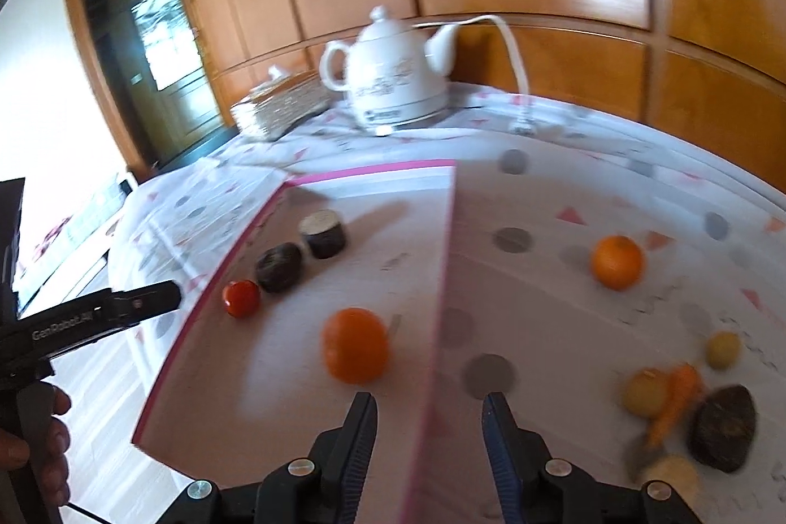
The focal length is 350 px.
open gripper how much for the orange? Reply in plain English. About 3.7 cm across.
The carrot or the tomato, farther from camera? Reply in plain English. The tomato is more distant.
